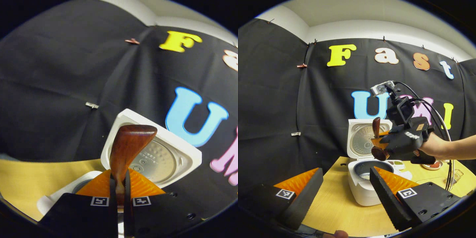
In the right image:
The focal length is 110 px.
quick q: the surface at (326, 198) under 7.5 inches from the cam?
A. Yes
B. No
B.
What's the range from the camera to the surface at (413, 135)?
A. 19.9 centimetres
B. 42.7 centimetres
A.
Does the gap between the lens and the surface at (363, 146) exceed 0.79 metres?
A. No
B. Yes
A.
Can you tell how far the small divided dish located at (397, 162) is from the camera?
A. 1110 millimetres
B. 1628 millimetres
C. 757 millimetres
C.
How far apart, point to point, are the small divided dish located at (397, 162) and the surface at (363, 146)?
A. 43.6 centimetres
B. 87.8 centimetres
A.
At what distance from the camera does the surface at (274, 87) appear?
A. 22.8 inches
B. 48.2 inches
A.
